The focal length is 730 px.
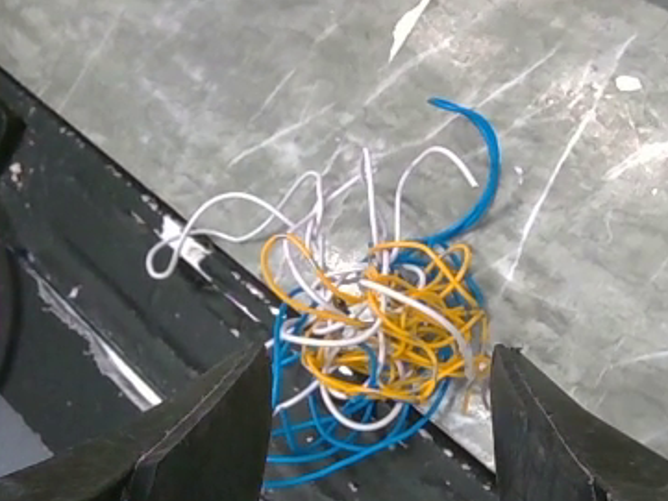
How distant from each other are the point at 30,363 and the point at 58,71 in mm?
141

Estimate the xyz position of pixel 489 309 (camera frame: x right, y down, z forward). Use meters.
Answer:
(0.054, 0.021, 0.248)

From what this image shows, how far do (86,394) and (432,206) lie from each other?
17.4 cm

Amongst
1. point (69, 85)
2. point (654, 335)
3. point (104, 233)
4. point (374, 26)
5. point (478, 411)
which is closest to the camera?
point (654, 335)

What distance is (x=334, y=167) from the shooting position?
28.7 cm

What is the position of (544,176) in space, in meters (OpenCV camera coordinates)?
(0.073, -0.025, 0.245)

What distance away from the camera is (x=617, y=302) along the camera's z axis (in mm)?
228

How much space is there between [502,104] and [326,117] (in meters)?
0.07

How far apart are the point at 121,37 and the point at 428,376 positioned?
229 mm

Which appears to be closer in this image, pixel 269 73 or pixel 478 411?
pixel 478 411

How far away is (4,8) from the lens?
0.40 m

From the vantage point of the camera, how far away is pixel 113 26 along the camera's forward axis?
13.99 inches

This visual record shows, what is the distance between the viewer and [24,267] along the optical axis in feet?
1.16

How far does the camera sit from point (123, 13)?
0.35 m

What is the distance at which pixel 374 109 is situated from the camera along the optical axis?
28.1cm

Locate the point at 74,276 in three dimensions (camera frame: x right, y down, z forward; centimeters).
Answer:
(-11.7, 1.2, 34.2)

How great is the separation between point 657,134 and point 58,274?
0.26 metres

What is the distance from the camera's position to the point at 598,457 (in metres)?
0.09

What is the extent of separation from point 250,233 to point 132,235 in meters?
0.06

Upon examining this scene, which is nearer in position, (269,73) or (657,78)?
(657,78)

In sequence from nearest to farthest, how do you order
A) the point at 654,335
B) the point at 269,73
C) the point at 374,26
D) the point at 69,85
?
the point at 654,335 < the point at 374,26 < the point at 269,73 < the point at 69,85

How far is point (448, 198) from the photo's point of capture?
26.1 centimetres

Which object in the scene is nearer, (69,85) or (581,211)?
(581,211)
